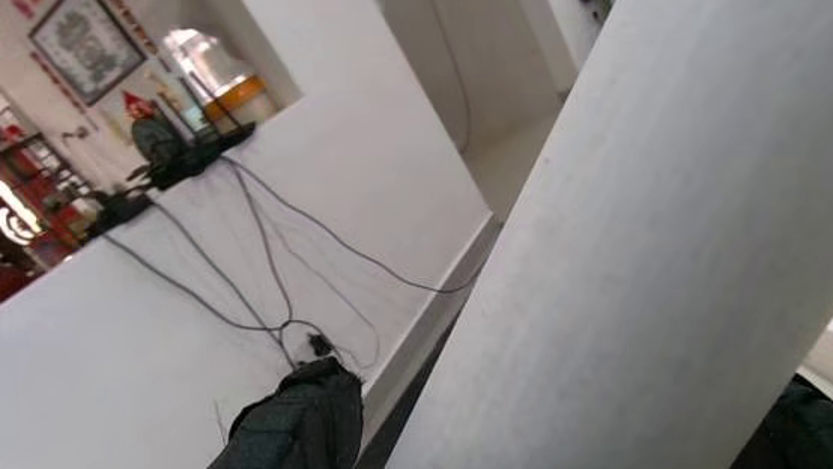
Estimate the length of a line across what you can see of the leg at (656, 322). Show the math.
Real size ~ 3.6 cm
Edges: (496, 243), (784, 386)
Size in pixels = sqrt((784 - 496)**2 + (386 - 243)**2) = 322 px
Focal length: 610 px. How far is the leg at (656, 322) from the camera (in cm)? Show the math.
Distance from the camera = focal length * real size / size in pixels = 610 * 3.6 / 322 = 6.8 cm
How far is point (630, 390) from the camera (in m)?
0.063
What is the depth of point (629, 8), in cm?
6.4
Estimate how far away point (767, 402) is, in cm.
6.9
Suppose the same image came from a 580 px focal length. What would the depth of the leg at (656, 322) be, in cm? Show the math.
Distance from the camera = focal length * real size / size in pixels = 580 * 3.6 / 322 = 6.5 cm
